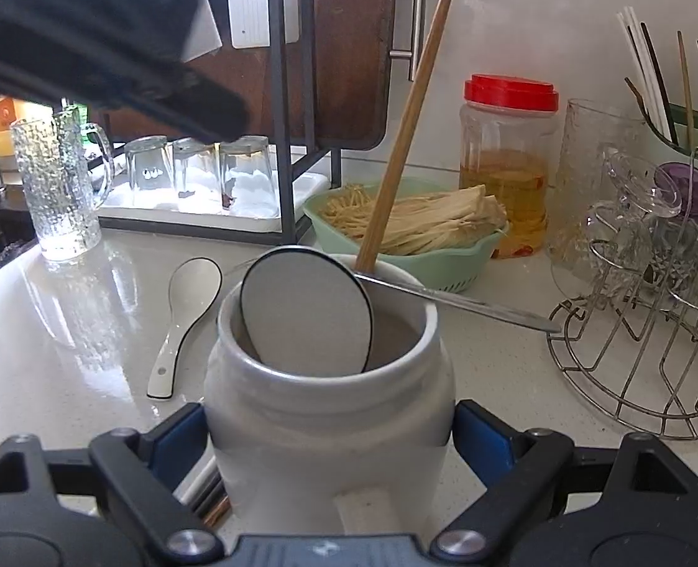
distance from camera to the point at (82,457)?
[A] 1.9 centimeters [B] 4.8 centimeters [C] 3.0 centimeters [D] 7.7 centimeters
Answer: D
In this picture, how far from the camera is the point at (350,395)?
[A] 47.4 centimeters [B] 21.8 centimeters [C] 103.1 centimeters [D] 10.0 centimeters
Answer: D
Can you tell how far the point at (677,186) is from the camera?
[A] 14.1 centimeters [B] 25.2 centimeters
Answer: B
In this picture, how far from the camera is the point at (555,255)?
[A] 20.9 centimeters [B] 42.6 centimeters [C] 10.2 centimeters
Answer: B
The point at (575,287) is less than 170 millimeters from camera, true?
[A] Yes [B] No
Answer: B
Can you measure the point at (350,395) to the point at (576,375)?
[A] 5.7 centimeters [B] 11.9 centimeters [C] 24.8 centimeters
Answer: C
